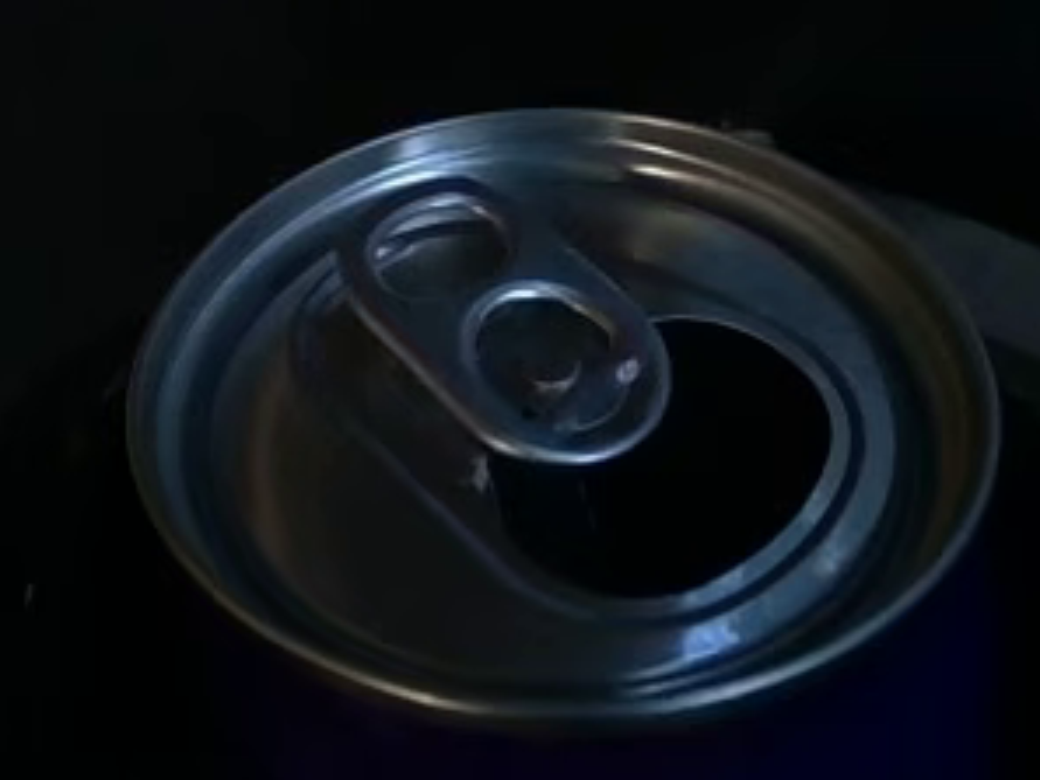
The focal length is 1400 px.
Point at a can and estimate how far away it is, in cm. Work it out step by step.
Location: (565, 438)
Endpoints: (187, 570), (982, 570)
Size in the image = 982 − 187 = 795 px
Real size ≈ 4.2 cm
Depth = focal length × real size / size in the image = 1400 × 4.2 / 795 = 7.4 cm
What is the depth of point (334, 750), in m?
0.070
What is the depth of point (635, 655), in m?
0.069
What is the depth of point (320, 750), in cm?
7.1
